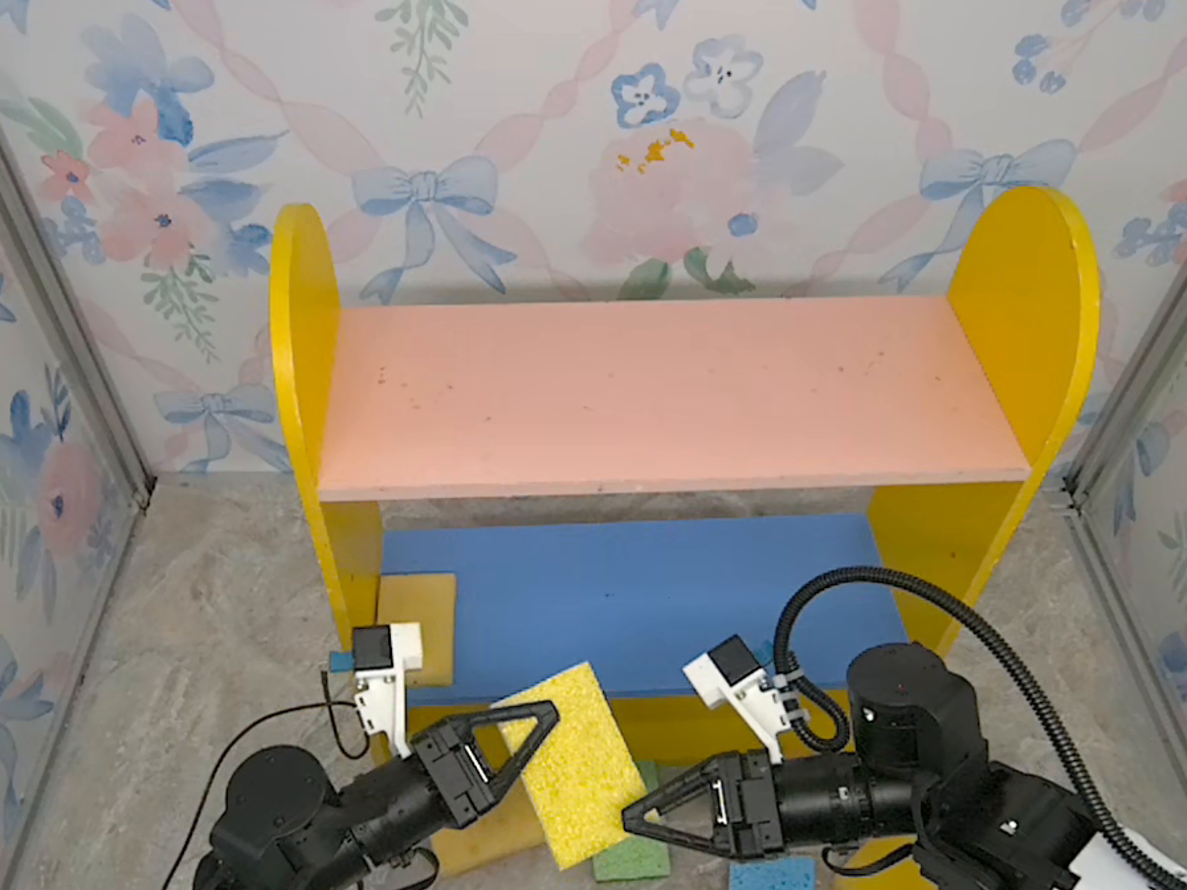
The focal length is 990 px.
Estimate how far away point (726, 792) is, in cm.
61.8
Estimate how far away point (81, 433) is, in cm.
114.5
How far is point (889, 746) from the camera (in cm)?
58.1
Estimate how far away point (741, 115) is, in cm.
92.5
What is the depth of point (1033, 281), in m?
0.62
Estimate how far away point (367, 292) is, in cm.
106.6
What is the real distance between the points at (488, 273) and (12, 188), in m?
0.46
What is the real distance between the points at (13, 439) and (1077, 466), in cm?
122.8
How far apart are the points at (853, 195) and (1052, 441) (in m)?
0.44
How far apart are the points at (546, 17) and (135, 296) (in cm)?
52.0
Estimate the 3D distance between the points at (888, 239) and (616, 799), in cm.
68.4
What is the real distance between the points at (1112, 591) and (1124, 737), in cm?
23.2
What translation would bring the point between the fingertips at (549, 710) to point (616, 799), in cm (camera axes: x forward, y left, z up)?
-2.0, -4.6, -5.7
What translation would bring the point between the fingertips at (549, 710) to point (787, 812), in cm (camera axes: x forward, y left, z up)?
-6.5, -15.0, -5.6
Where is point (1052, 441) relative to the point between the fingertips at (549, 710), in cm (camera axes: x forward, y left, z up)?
-2.9, -33.5, 18.3
